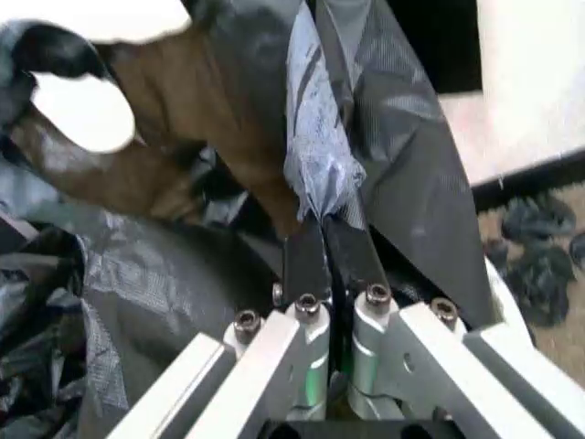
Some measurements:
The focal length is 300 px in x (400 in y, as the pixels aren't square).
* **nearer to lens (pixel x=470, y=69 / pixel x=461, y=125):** Pixel x=470, y=69.
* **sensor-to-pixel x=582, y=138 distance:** 17.0 in.
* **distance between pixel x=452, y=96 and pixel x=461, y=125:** 3.4 in.
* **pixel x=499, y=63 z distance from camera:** 15.4 in.
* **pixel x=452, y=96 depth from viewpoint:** 14.9 in.
